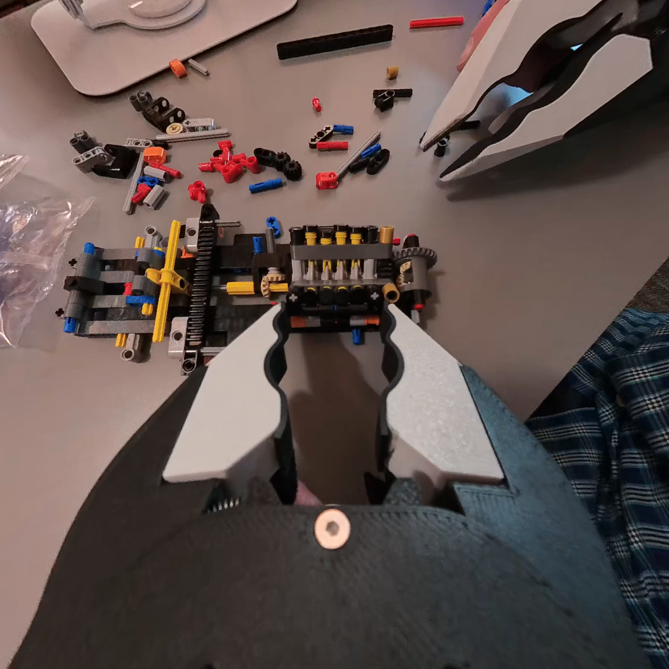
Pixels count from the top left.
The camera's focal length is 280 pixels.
- closer one (the grey table at x=507, y=275, the spot at pixel x=78, y=172): grey table at x=507, y=275
- range to the grey gear housing at x=416, y=268 (cm): 15.1
- the long black beam at x=335, y=41-the spot at pixel x=243, y=210 closer to camera: spot at pixel x=243, y=210
- camera range gap the red axle at x=436, y=22 over the half-built lego model at x=250, y=282 (cm): 8.2
